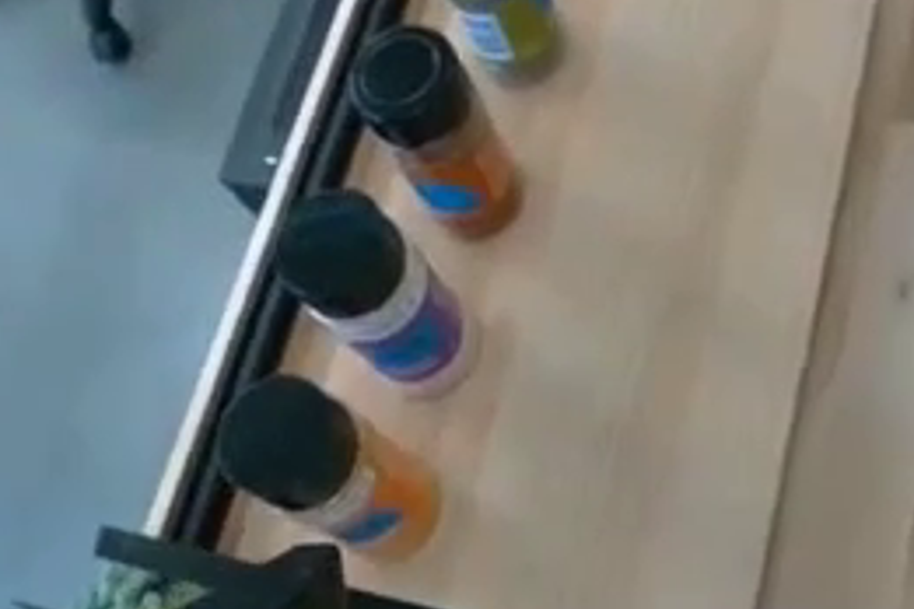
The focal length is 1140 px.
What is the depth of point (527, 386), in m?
0.495
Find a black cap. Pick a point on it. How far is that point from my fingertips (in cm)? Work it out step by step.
Where the fingertips would meet: at (655, 589), depth ≈ 11.0 cm
Black cap: at (344, 257), depth ≈ 40.8 cm
Forward = object depth − fingertip depth = 40.8 − 11.0 = 29.8 cm
Right of the fingertips ≈ -8.4 cm
Down from the fingertips ≈ -6.7 cm
Total distance = √(forward² + right² + down²) = √(29.8² + (-8.4)² + (-6.7)²) = 31.7 cm
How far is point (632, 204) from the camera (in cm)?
51.3
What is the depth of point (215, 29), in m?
1.712
